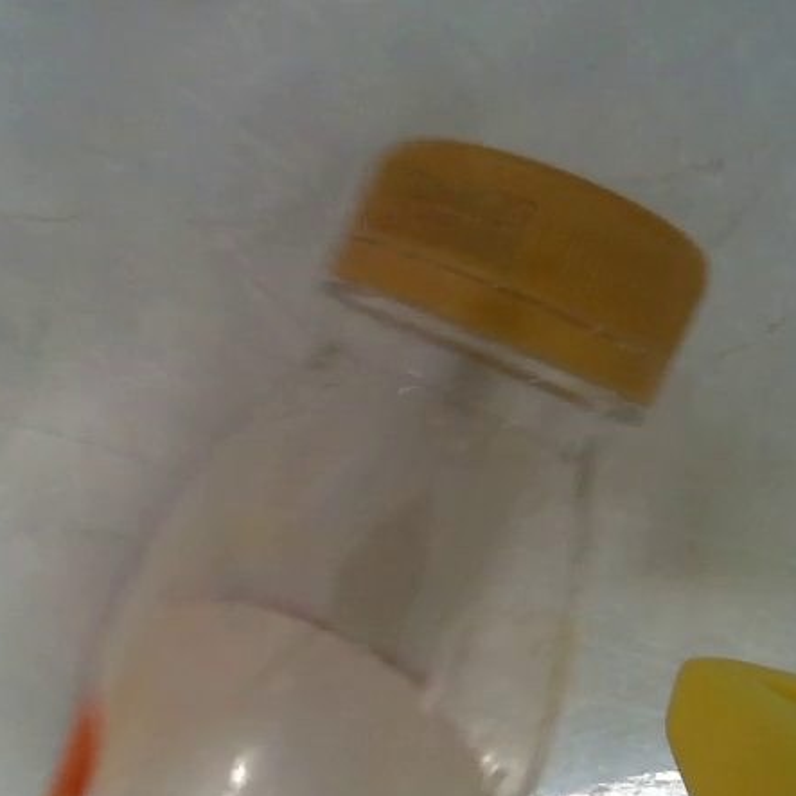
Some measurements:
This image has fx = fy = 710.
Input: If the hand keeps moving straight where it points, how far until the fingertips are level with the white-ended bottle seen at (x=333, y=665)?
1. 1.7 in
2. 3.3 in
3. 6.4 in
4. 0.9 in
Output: 4. 0.9 in
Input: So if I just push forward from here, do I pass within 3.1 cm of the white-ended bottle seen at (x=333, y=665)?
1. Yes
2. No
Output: 1. Yes
